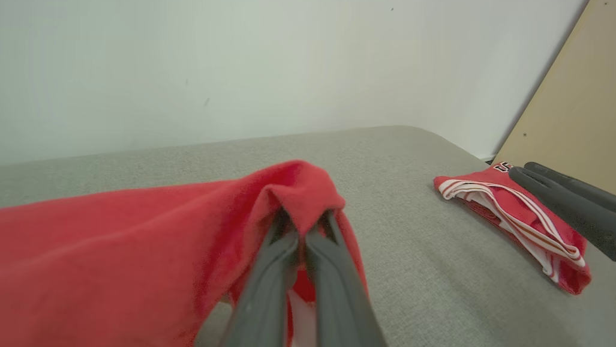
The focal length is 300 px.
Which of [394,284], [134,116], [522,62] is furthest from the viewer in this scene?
[522,62]

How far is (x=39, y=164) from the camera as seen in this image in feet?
0.934

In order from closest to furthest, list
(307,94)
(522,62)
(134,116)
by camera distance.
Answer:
(134,116), (307,94), (522,62)

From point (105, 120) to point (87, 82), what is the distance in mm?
61

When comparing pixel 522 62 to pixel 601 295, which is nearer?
pixel 601 295

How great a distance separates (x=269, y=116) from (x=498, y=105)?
0.933m

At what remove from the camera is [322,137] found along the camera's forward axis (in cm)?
49.2

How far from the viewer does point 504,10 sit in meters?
0.807

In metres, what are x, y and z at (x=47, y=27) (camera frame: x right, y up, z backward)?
(-0.326, 0.183, -0.340)

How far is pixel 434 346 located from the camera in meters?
0.213

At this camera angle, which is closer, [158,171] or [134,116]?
[158,171]

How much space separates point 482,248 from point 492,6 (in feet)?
2.487

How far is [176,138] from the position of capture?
507 millimetres

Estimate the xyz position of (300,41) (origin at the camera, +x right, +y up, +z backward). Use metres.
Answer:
(-0.014, 0.244, -0.541)

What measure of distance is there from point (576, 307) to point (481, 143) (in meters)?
1.016

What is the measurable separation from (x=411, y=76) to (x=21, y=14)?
749 millimetres

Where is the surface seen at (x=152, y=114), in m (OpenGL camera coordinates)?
(-0.253, 0.096, -0.466)

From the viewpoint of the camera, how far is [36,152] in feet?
1.310

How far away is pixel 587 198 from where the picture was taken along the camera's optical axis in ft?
0.752

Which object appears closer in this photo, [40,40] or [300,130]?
[40,40]

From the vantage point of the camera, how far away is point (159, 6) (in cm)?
39.5

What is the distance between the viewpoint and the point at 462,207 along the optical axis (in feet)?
1.232

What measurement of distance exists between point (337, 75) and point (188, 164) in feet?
1.344
